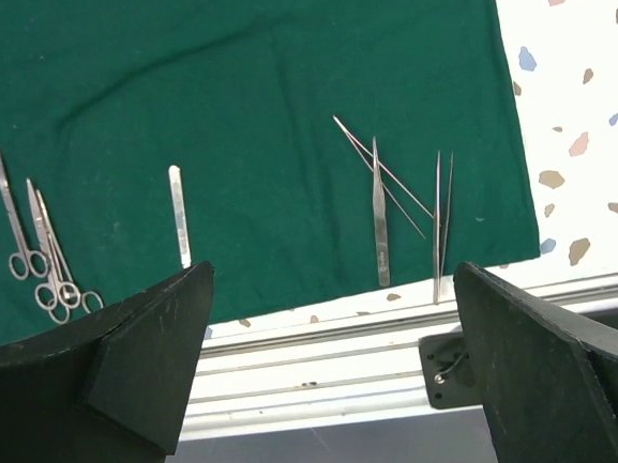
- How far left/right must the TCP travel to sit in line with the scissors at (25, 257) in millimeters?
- Left 322 mm
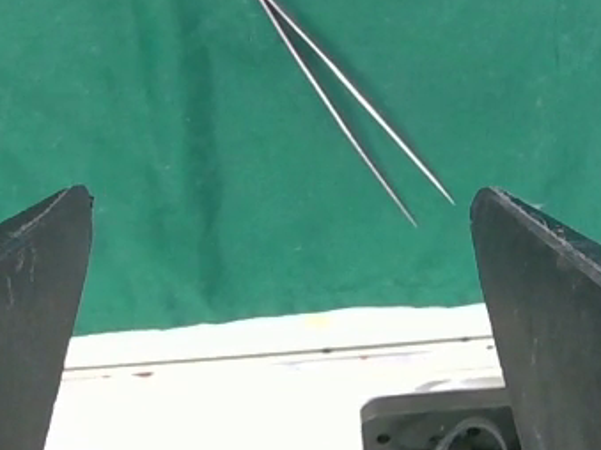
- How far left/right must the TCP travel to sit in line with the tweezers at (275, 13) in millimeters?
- Left 3 mm
